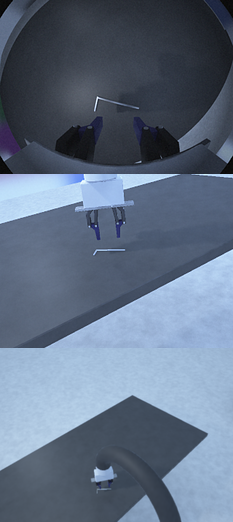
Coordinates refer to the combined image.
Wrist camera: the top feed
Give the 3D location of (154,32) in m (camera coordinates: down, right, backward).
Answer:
(-0.114, 0.077, -0.135)

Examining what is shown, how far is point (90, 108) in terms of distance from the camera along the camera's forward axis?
0.148 m

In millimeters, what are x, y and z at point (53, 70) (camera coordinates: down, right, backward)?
(-37, -139, -149)

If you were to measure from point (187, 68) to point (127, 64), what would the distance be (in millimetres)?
137

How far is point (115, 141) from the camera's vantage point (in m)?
0.150

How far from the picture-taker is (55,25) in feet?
0.471

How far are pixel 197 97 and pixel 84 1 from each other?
15.43 inches

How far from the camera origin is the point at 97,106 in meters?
0.147

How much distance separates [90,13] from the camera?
13.8 cm

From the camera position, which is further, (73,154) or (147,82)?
(147,82)

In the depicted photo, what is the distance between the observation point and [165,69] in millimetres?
138

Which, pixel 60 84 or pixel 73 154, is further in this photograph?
pixel 60 84

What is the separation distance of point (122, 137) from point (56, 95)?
16.7 cm

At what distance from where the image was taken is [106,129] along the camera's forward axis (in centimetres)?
14.9

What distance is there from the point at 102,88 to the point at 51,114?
5.89 inches

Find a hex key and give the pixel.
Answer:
[112,102]

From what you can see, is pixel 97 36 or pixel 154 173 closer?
pixel 154 173

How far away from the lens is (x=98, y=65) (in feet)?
0.471
